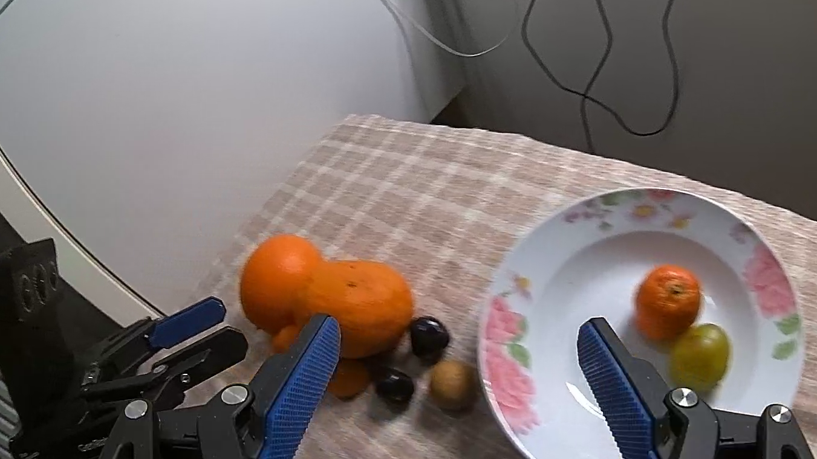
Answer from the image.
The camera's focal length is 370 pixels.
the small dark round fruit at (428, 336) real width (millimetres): 23
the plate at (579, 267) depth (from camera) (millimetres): 213
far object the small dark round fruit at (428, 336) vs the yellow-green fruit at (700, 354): small dark round fruit
